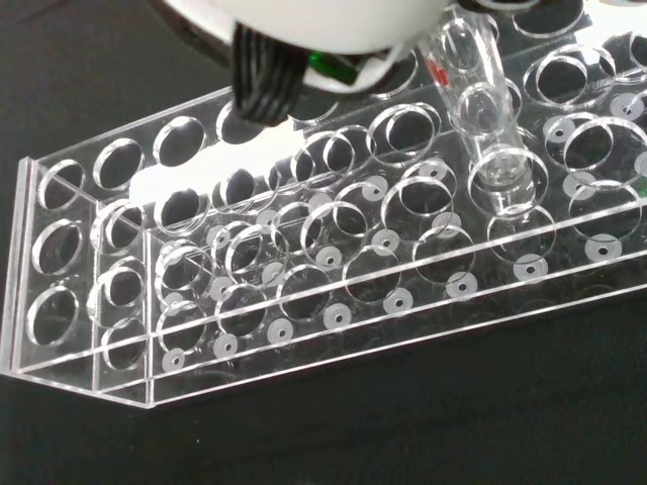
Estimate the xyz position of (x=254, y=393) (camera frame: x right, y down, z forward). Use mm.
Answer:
(-28, 58, 237)

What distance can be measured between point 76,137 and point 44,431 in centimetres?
15.2

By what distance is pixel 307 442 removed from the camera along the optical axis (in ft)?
0.729

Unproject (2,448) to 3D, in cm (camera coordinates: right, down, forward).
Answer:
(-14.2, 9.0, 27.3)

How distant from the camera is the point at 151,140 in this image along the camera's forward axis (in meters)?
0.209

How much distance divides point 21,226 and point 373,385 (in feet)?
0.433

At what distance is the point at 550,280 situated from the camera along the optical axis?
210 mm

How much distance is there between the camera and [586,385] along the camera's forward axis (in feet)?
0.640

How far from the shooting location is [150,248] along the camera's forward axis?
25.9 centimetres

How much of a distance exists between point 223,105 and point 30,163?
2.93 inches

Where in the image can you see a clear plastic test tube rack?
(334,273)

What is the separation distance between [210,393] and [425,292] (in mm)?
93

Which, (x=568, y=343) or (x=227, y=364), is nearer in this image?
(x=568, y=343)

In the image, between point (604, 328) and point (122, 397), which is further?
point (122, 397)

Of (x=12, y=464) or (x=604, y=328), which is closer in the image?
(x=604, y=328)

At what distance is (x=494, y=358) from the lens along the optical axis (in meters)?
0.208

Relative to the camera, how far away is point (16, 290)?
0.655 ft

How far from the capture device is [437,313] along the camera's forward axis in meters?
0.221
